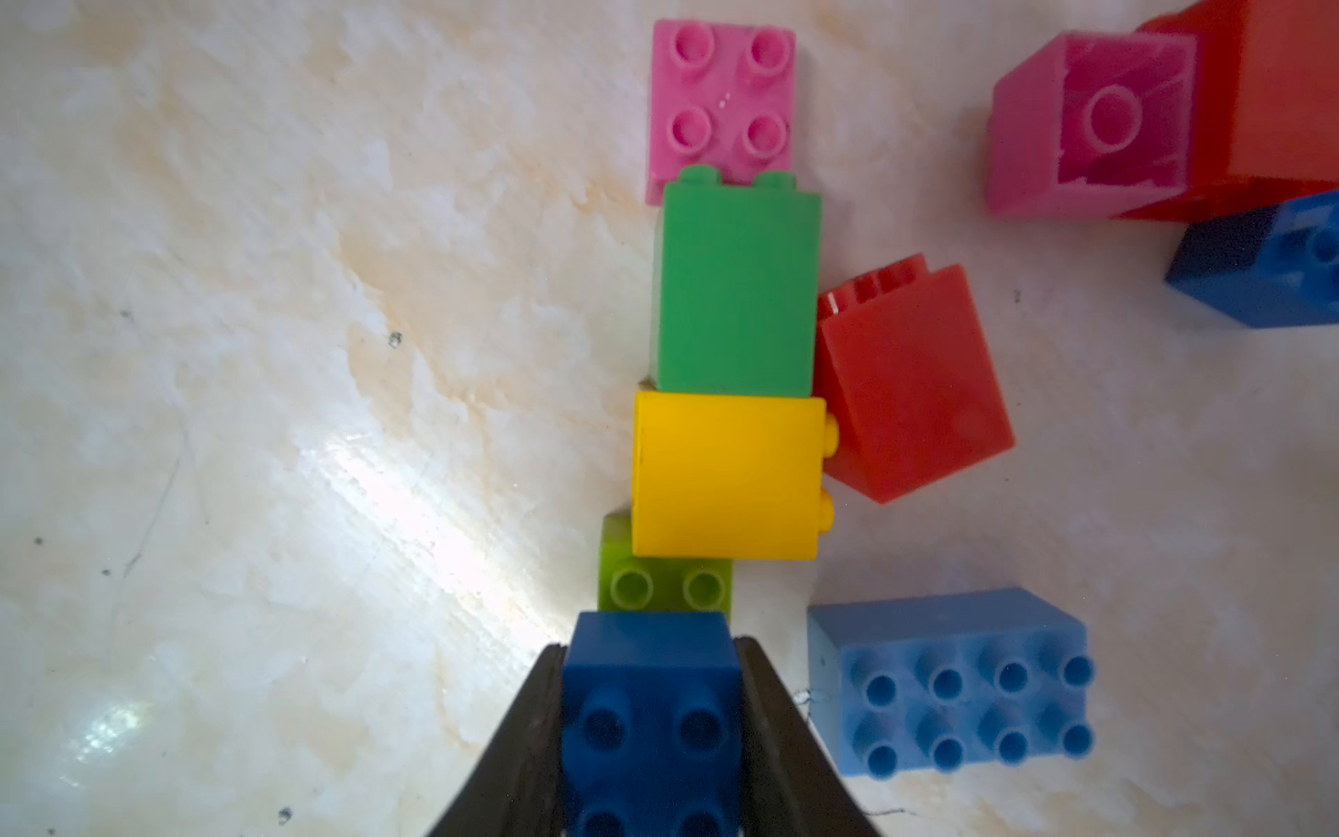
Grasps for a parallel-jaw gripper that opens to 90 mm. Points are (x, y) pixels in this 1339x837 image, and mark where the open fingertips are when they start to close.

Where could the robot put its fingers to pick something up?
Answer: [[951, 793], [961, 523]]

